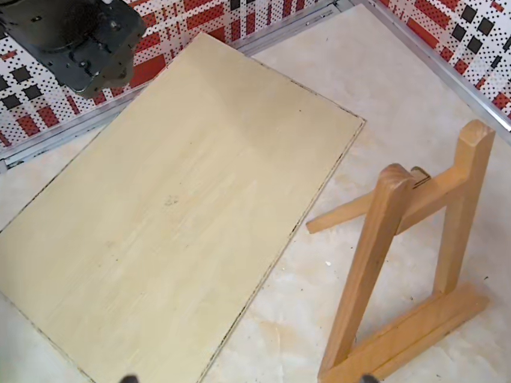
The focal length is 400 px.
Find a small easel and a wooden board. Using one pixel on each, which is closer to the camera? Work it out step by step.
Small easel: pixel (408, 197), depth: about 25.8 cm
Wooden board: pixel (136, 257), depth: about 48.9 cm
Comparison: 25.8 < 48.9
Closer to the camera: small easel
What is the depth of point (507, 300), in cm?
46.6
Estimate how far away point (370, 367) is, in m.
0.392
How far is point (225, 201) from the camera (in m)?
0.523
